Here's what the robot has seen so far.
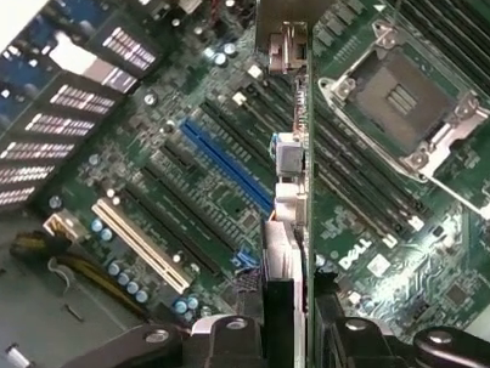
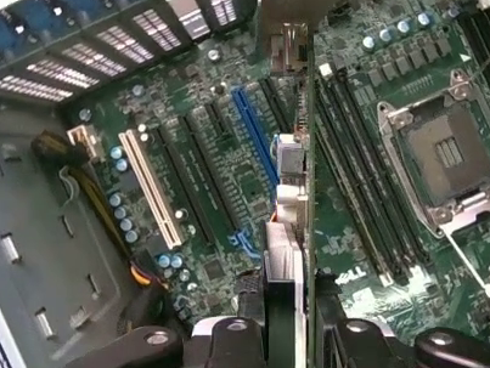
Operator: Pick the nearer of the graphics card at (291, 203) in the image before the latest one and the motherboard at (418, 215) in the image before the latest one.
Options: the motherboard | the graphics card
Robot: the graphics card
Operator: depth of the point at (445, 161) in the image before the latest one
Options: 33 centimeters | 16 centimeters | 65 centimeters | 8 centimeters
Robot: 33 centimeters
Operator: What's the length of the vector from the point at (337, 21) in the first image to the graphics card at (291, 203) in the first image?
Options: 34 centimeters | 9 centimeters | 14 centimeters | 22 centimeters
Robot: 22 centimeters
